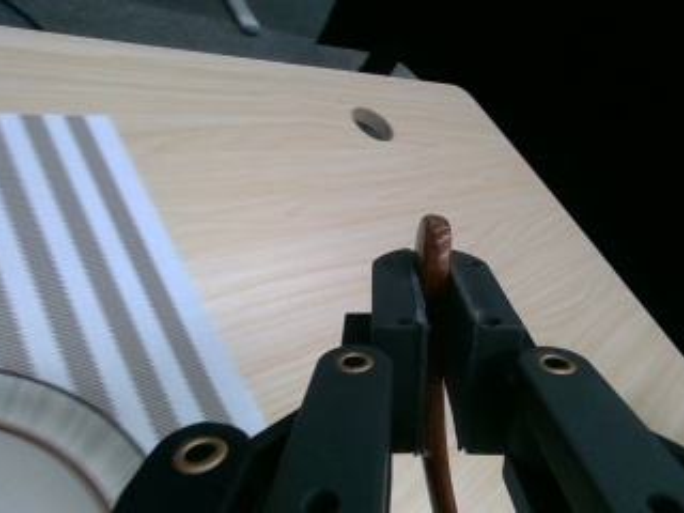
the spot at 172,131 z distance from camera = 34.6 cm
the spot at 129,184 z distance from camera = 30.1 cm
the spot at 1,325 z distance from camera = 22.5 cm
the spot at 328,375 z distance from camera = 6.8 cm
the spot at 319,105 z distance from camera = 45.7 cm
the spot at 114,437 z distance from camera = 19.5 cm
